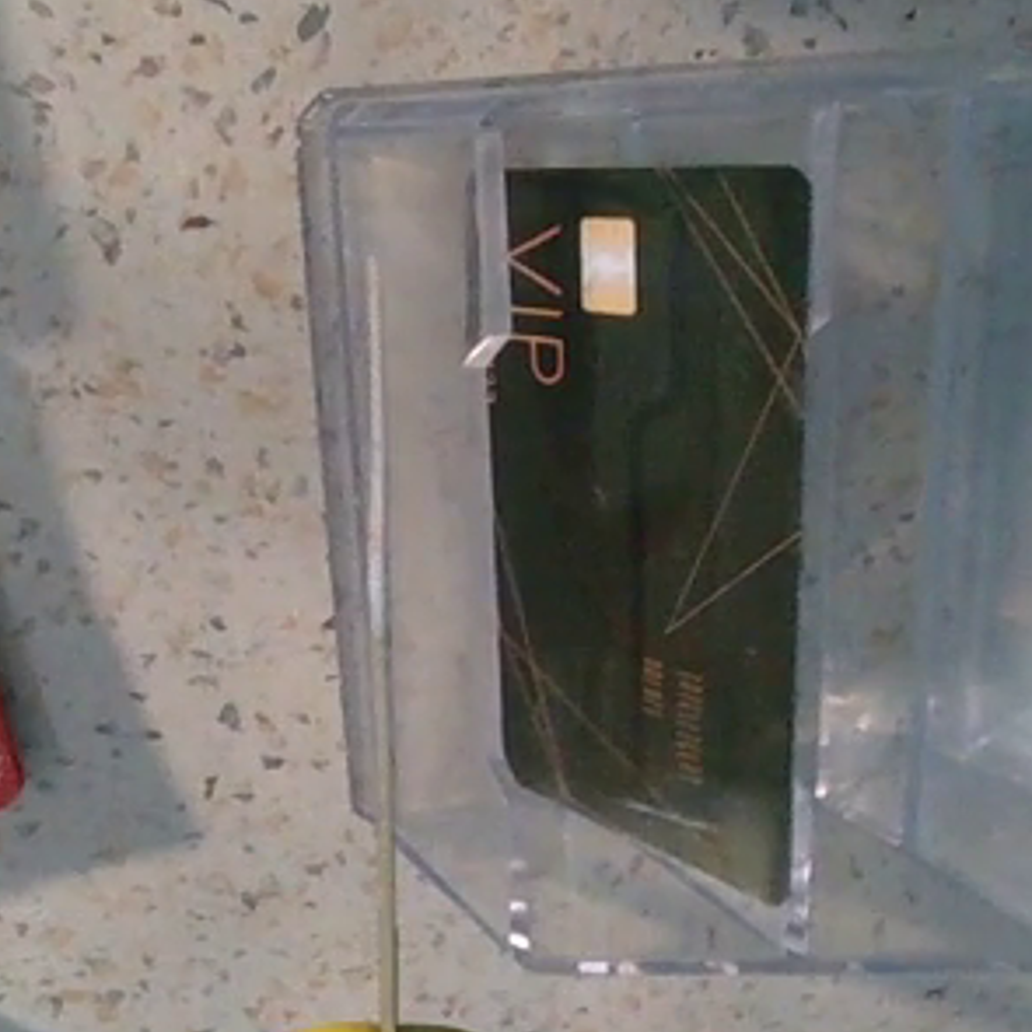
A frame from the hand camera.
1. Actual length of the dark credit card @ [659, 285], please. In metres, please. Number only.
0.082
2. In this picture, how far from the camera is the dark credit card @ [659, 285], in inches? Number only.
5.9
